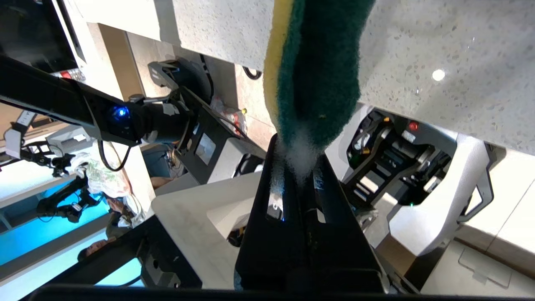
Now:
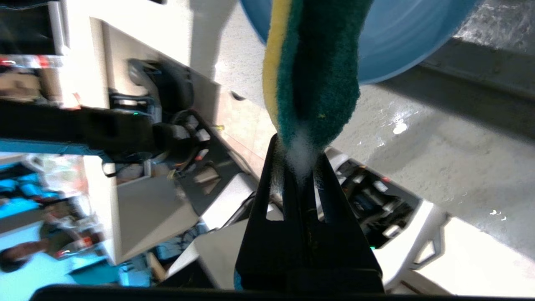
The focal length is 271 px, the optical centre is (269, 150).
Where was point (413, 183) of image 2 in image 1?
[382, 96]
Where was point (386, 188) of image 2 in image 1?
[414, 137]
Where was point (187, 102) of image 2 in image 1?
[209, 93]
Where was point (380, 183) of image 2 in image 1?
[407, 133]
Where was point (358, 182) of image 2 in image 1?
[384, 136]
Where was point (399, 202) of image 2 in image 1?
[434, 151]
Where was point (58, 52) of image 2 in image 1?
[76, 66]
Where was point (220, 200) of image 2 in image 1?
[218, 170]
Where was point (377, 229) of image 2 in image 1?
[415, 185]
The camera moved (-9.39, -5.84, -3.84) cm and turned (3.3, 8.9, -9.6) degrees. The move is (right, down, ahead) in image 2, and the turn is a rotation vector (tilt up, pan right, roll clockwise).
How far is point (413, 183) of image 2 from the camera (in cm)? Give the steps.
Same point in image 1: (382, 96)
Lens distortion: small
With the camera's turn undone = (382, 96) rotated by (-3.3, -8.9, 9.6) degrees = (340, 129)
Parallax in x = 340 - 413 = -73 px
Pixels from centre = 340 - 269 = 71 px
Depth = (focal length · move right - pixels from centre · move ahead) / parallax = (271 · (-9.39) - 71 · (-3.84)) / (-73) = (-2544.69 - (-272.64)) / (-73) = -2272.05 / (-73) = 31.1 cm
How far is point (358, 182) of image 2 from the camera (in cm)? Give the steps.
Same point in image 1: (384, 136)
Lens distortion: small
With the camera's turn undone = (384, 136) rotated by (-3.3, -8.9, 9.6) degrees = (337, 167)
Parallax in x = 337 - 358 = -21 px
Pixels from centre = 337 - 269 = 68 px
Depth = (focal length · move right - pixels from centre · move ahead) / parallax = (271 · (-9.39) - 68 · (-3.84)) / (-21) = (-2544.69 - (-261.12)) / (-21) = -2283.57 / (-21) = 108.7 cm
